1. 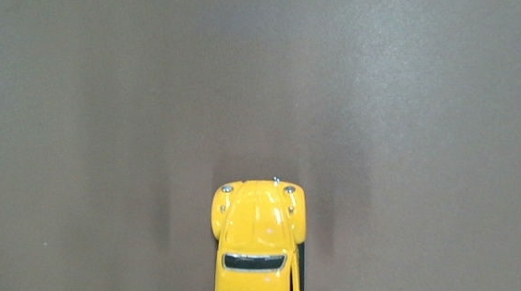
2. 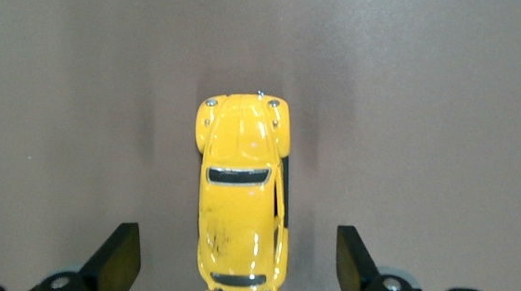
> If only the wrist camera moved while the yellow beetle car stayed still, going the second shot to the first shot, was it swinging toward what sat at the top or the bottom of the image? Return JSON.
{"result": "the top"}
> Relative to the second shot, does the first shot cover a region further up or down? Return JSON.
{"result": "up"}
